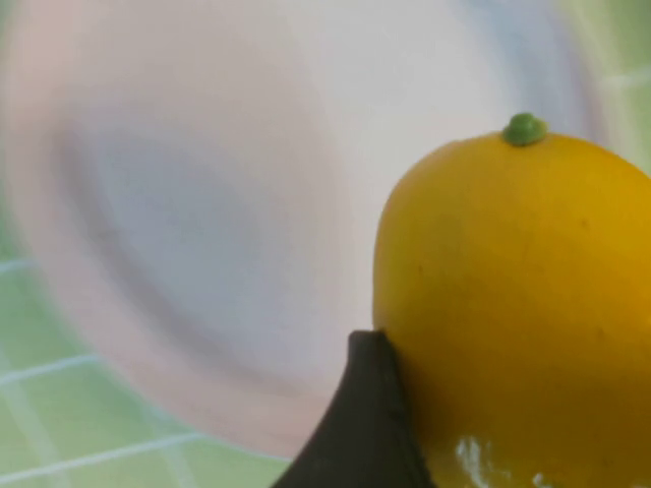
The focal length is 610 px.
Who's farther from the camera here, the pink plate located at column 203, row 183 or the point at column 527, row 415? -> the pink plate located at column 203, row 183
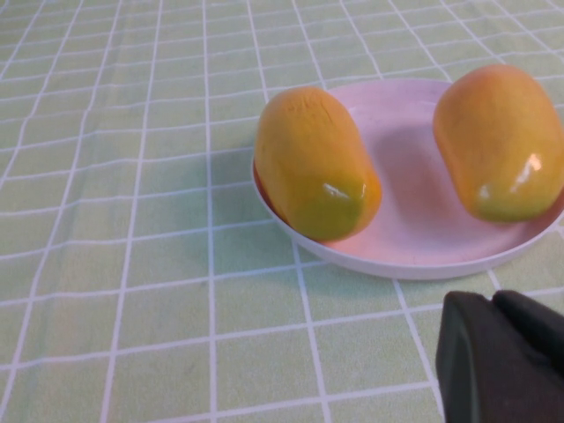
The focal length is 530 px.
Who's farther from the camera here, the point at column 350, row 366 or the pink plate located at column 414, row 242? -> the pink plate located at column 414, row 242
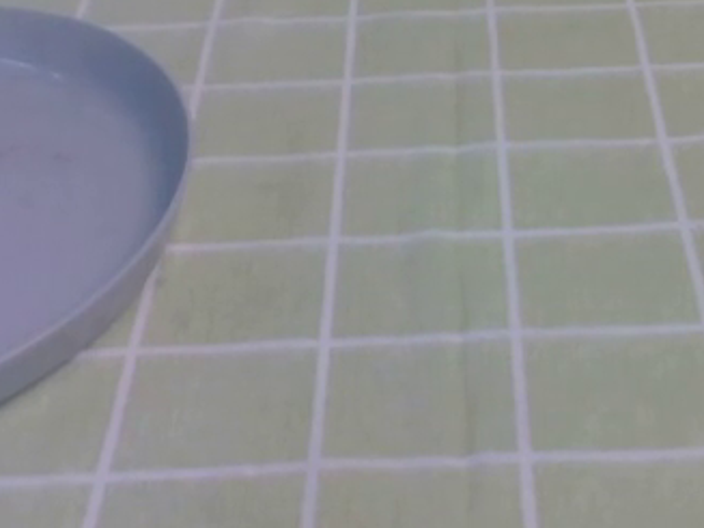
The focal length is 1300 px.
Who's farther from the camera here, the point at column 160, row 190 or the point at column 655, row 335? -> the point at column 160, row 190
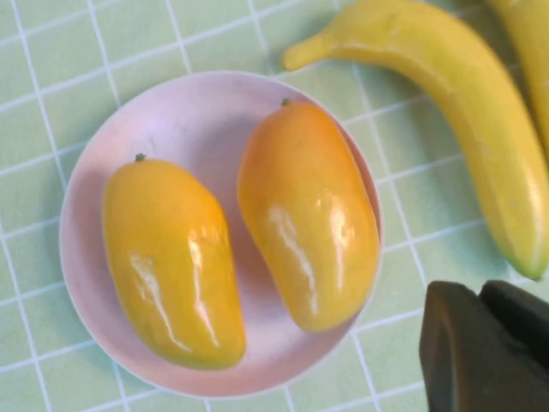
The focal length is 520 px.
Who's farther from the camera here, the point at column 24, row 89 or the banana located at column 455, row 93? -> the point at column 24, row 89
